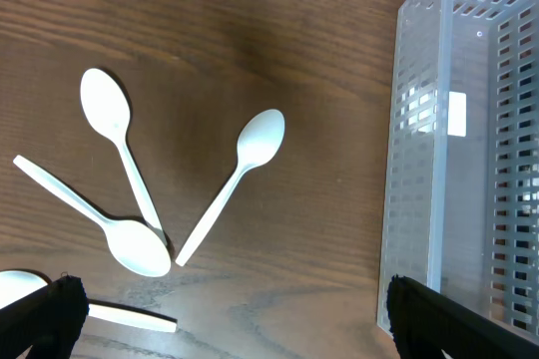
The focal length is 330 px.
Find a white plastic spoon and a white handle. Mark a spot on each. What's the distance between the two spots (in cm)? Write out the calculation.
White plastic spoon: pixel (261, 139), depth ≈ 30.3 cm
White handle: pixel (43, 178), depth ≈ 28.5 cm
Gap across the image ≈ 19.7 cm
Depth gap = 30.3 − 28.5 = 1.8 cm
Total distance = √(gap across the image² + depth gap²) = √(19.7² + 1.8²) = 19.8 cm
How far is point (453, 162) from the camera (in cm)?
31.9
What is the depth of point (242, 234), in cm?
29.6
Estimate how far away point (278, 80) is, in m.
0.313
